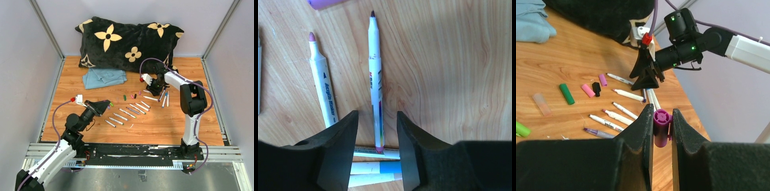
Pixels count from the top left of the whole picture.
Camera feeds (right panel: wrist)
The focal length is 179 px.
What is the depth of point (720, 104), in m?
0.840
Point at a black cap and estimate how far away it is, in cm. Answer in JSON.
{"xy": [596, 88], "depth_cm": 39.3}
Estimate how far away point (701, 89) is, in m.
0.886
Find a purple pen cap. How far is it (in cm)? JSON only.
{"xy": [661, 128], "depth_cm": 12.4}
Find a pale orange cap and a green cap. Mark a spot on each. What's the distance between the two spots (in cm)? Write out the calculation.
Pale orange cap: at (542, 103), depth ≈ 28.1 cm
Green cap: at (567, 93), depth ≈ 32.8 cm
Difference across the image ≈ 2.1 cm
Depth difference = 32.8 − 28.1 = 4.7 cm
Distance = √(difference across the image² + depth difference²) = √(2.1² + 4.7²) = 5.1 cm
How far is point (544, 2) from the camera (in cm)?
38.6
